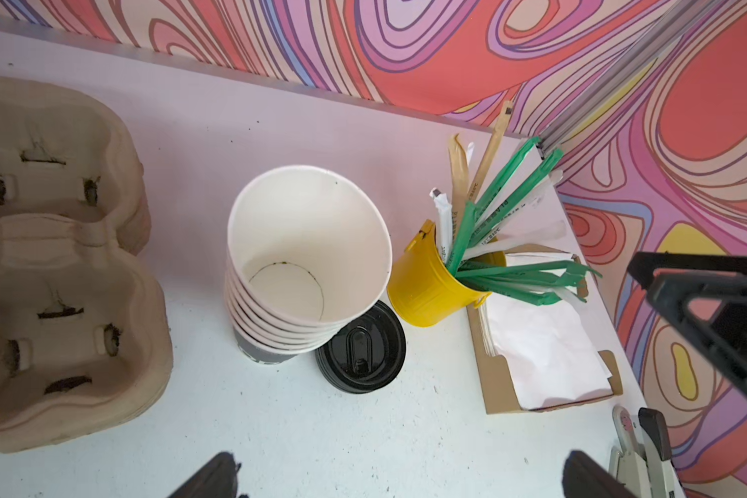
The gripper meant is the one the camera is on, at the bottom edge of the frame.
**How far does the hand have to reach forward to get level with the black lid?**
217 mm

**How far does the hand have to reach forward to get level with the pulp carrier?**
120 mm

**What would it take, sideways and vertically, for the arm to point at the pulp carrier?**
left by 215 mm; up by 8 mm

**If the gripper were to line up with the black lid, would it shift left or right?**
left

